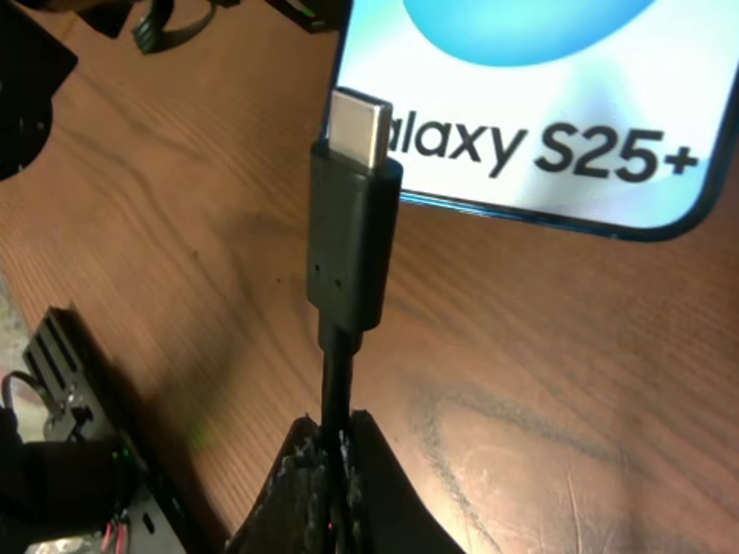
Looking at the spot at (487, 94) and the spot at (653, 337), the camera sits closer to the spot at (487, 94).
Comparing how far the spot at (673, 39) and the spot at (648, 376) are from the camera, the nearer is the spot at (673, 39).
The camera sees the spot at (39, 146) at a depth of 0.168 metres.
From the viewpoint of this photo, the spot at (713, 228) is 0.234 metres away.
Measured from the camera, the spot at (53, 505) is 0.286 metres away.
